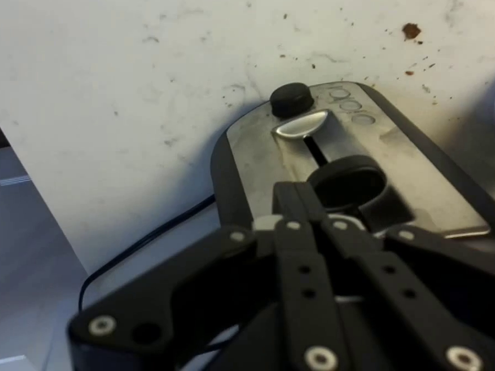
<question>Find the true width of the round black knob. Report lengths in centimeters.</question>
<answer>About 2.7 centimetres.</answer>
<question>Estimate the camera's range to the round black knob. Report lengths in centimeters.</question>
<answer>About 26.3 centimetres.</answer>
